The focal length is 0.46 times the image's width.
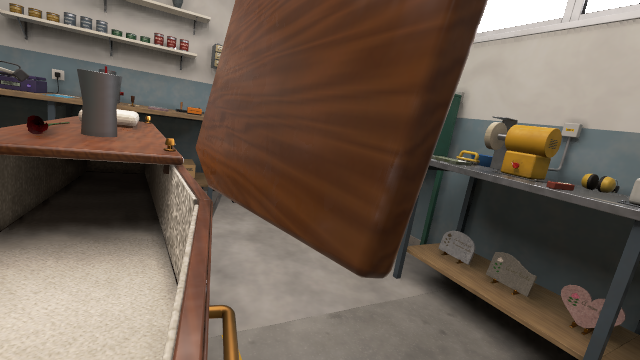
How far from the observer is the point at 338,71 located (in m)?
0.260

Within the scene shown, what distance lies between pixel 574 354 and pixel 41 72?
13.244 feet

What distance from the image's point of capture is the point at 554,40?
1896 millimetres

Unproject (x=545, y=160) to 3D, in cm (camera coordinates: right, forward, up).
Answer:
(116.2, 157.4, 10.1)

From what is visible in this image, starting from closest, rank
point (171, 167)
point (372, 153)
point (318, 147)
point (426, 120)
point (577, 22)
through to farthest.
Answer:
point (426, 120) → point (372, 153) → point (318, 147) → point (171, 167) → point (577, 22)

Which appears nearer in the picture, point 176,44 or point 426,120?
point 426,120

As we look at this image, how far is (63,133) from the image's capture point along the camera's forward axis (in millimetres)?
945

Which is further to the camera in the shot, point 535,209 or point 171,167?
point 535,209

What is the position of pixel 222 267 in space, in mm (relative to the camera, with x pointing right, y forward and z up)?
(-612, 1917, -549)

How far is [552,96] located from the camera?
1.893 metres

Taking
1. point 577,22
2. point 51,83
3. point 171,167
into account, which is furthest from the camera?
point 51,83

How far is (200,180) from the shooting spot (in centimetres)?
302.7

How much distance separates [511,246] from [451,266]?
498mm

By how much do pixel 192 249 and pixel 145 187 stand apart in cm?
127.8

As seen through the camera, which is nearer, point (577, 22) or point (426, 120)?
point (426, 120)

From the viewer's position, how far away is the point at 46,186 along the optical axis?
3.770ft

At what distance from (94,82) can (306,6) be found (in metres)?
0.901

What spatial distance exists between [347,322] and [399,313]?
0.343 meters

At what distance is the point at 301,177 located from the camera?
0.276 m

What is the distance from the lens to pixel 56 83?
2.668 meters

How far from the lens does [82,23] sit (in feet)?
8.323

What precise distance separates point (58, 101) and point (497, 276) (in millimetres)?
3176

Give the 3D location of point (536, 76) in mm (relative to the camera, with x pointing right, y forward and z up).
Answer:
(1401, 1977, 670)
